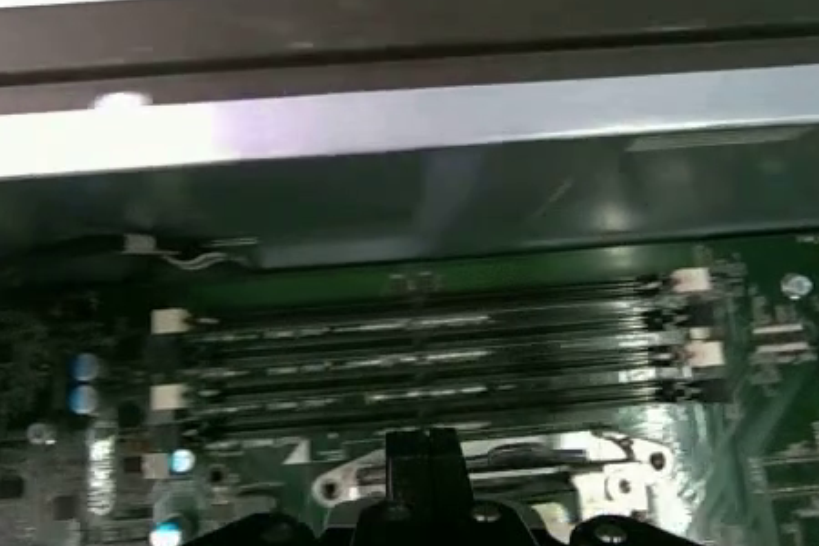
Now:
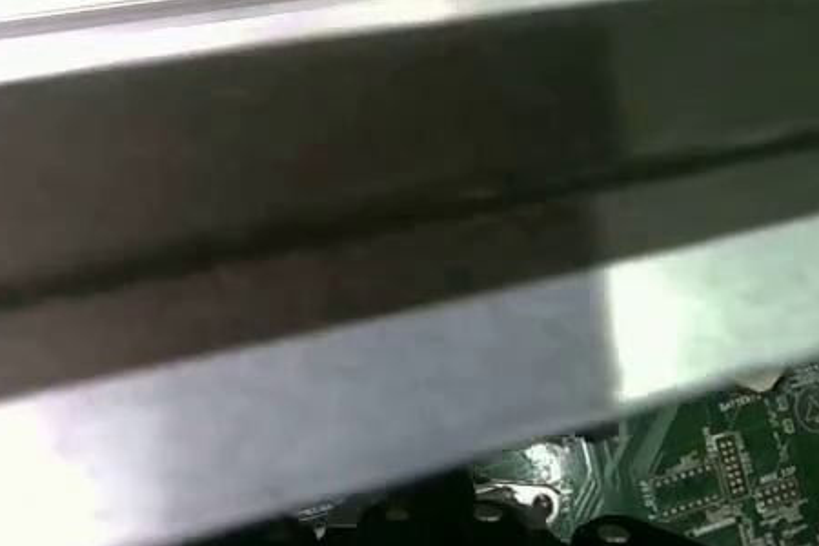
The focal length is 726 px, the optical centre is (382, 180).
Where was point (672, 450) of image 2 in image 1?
[783, 435]
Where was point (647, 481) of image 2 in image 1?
[755, 459]
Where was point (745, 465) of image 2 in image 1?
out of view
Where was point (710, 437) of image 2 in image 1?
out of view
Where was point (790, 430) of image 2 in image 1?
out of view
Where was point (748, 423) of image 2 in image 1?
out of view
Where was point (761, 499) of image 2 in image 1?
out of view
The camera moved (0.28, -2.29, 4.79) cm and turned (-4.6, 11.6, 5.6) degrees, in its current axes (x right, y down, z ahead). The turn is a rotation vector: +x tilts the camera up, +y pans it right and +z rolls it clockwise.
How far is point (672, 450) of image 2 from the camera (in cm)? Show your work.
Same point in image 1: (783, 435)
Lens distortion: small
Without the rotation = (783, 435) rotated by (4.6, -11.6, -5.6) degrees = (619, 324)
Shift in y = 324 - 450 = -126 px
Pixels from centre = 324 - 180 = 144 px
Depth = (focal length × move down - pixels from centre × move ahead) / shift = (726 × (-2.29) - 144 × 4.79) / (-126) = (-1662.54 - 689.76) / (-126) = -2352.3 / (-126) = 18.7 cm
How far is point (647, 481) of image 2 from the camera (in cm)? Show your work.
Same point in image 1: (755, 459)
Lens distortion: small
Without the rotation = (755, 459) rotated by (4.6, -11.6, -5.6) degrees = (598, 348)
Shift in y = 348 - 481 = -133 px
Pixels from centre = 348 - 180 = 168 px
Depth = (focal length × move down - pixels from centre × move ahead) / shift = (726 × (-2.29) - 168 × 4.79) / (-133) = (-1662.54 - 804.72) / (-133) = -2467.26 / (-133) = 18.6 cm
